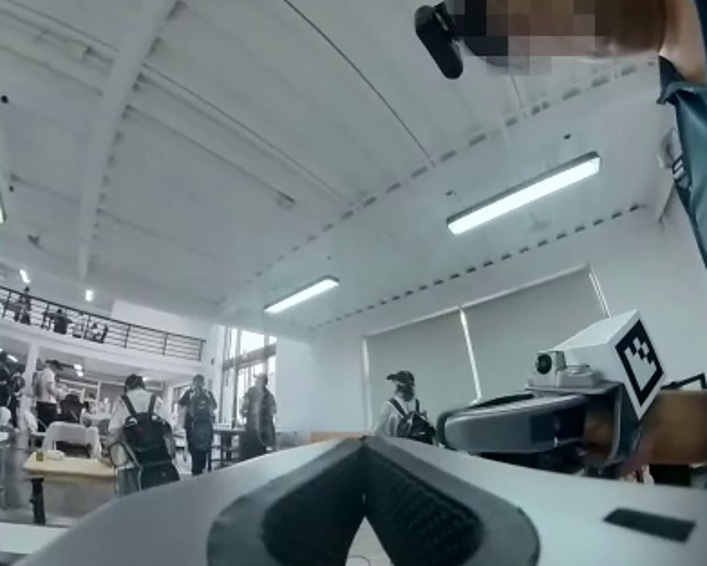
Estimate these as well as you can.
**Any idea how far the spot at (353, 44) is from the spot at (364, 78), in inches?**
about 7.9 in

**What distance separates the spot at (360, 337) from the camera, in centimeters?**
about 436.0 cm

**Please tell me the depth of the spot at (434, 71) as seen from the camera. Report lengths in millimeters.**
about 1267 mm

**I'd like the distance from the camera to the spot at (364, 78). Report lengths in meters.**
about 1.307 m

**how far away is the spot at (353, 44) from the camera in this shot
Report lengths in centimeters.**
about 113.3 cm

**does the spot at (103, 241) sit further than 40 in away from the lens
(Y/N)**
Y

